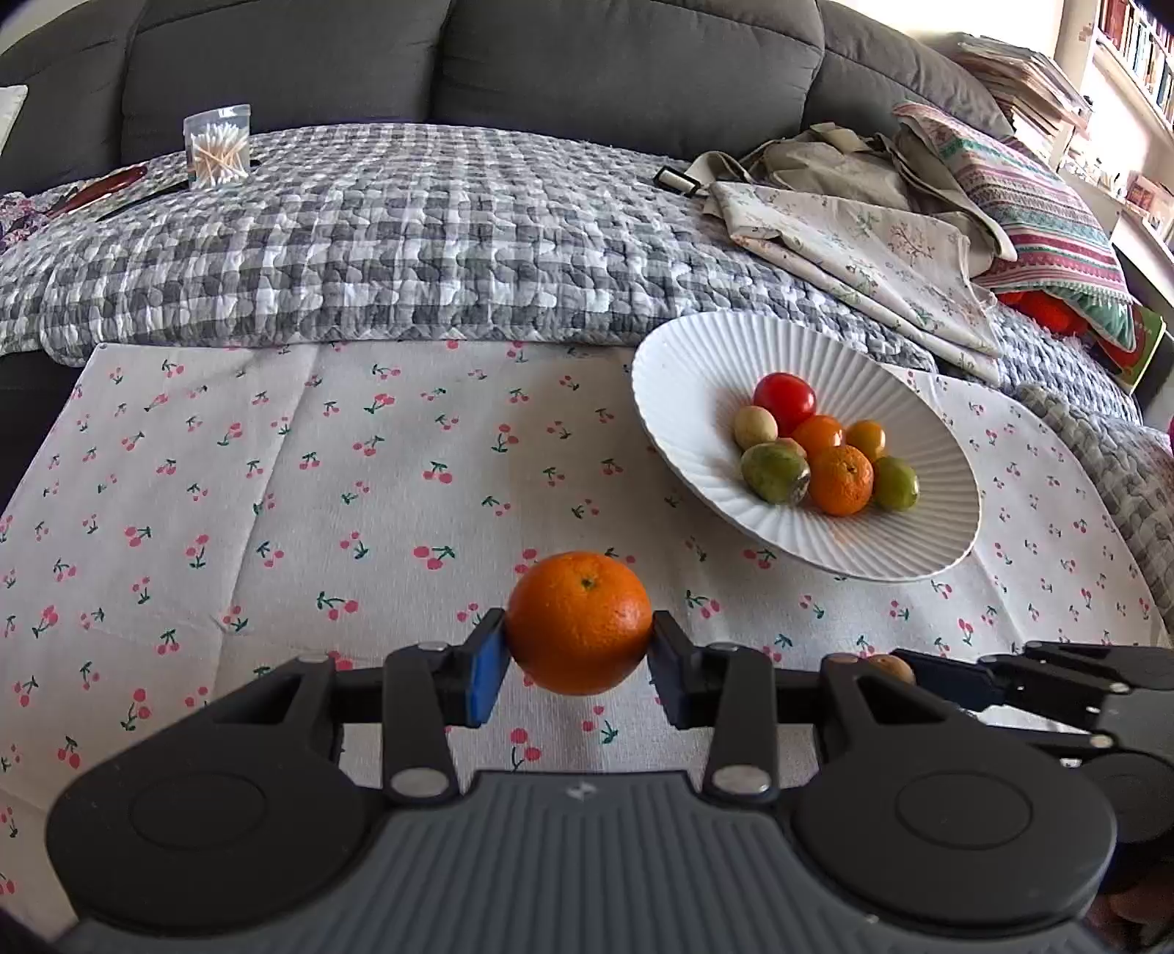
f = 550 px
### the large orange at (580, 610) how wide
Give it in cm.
Maybe 3.7cm.

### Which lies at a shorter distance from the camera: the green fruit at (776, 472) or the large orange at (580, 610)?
Looks like the large orange.

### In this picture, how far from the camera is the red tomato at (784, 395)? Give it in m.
Somewhere near 0.301m.

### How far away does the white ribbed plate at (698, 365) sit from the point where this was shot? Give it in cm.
The camera is 32.1cm from the white ribbed plate at (698, 365).

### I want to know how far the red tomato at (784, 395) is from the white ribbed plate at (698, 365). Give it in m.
Around 0.055m, point to point.

